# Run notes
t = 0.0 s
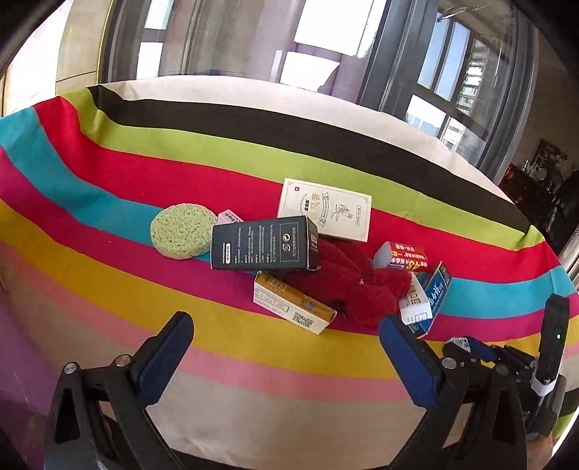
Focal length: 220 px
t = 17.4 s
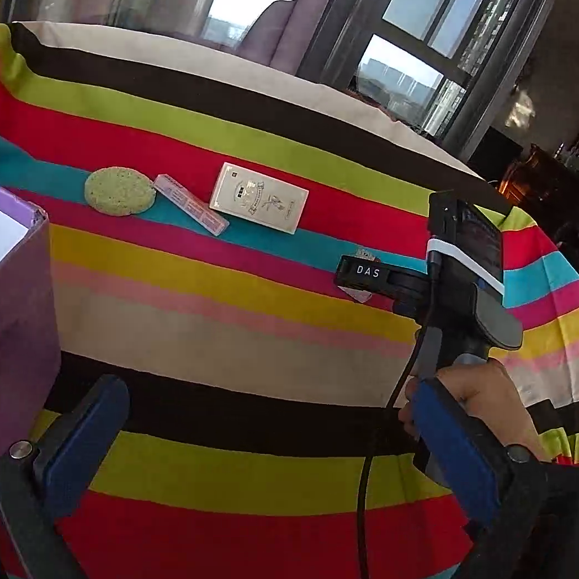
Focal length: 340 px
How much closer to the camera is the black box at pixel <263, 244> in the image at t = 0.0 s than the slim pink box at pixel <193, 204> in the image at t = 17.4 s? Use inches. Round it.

7

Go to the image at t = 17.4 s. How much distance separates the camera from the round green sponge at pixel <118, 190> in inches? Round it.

12

